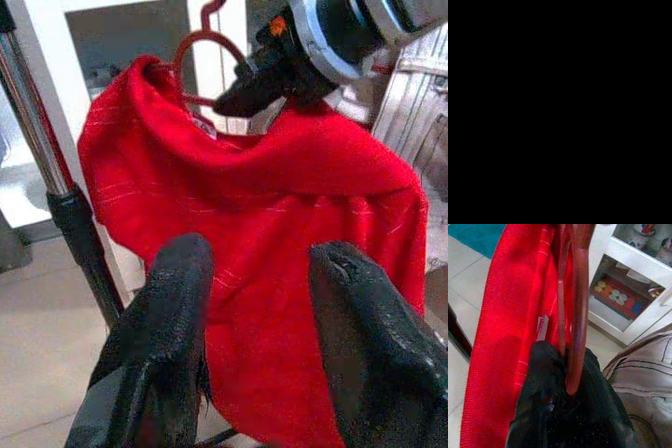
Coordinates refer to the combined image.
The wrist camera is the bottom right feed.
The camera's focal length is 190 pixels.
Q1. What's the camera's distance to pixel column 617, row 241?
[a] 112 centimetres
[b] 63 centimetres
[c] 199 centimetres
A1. b

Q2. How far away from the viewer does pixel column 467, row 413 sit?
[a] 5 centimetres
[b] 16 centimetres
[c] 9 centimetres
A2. c

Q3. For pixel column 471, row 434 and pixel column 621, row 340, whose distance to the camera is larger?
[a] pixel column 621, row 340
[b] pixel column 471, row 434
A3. a

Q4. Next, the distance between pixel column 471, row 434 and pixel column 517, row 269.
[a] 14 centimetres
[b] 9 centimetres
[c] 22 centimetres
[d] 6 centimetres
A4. b

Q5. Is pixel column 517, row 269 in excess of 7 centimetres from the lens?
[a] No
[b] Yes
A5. b

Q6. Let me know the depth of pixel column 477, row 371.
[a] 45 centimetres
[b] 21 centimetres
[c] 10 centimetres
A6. c

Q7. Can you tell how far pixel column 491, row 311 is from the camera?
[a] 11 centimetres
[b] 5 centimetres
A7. a

